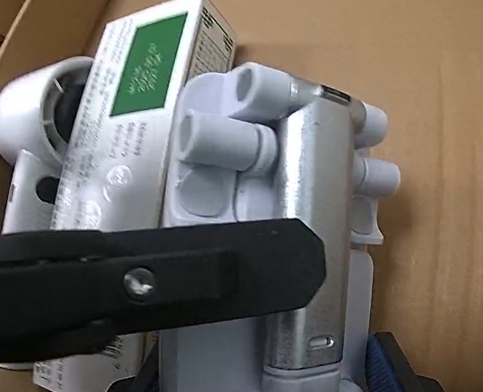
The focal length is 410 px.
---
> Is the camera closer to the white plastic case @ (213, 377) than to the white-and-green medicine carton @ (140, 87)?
yes
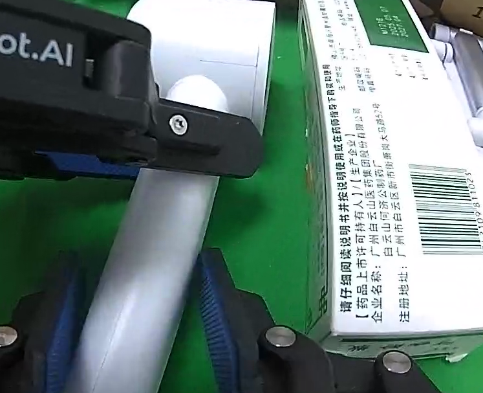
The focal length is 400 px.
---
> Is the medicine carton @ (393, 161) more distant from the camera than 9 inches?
no
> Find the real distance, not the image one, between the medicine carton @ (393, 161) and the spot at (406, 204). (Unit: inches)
0.6
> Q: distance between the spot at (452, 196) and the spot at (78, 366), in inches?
4.9
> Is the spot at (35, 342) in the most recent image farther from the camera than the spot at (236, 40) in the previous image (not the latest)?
no
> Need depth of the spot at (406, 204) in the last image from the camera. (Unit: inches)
4.6
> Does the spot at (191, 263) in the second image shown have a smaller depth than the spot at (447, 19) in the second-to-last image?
yes
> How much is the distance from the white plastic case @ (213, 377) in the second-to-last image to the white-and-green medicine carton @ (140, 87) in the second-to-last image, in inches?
4.8
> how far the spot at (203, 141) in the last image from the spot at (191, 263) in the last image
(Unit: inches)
1.5
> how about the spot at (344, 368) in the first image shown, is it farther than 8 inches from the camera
no
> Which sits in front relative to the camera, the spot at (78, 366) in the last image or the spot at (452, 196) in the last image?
spot at (78, 366) in the last image
